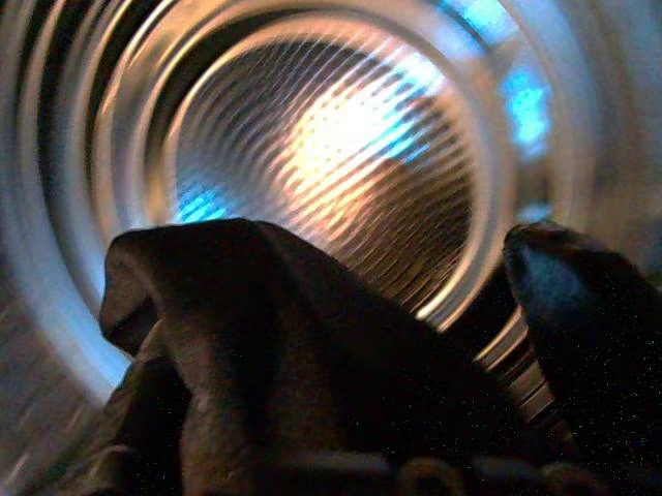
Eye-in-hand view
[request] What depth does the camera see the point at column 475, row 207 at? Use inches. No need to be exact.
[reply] ~14in
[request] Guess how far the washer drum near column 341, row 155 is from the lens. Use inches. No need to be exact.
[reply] ~16in
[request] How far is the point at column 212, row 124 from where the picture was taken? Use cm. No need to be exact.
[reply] ~42cm
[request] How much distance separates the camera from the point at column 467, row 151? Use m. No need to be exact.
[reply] ~0.36m
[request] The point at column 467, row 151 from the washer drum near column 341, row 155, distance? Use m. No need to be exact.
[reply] ~0.11m
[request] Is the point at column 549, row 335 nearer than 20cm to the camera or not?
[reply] yes
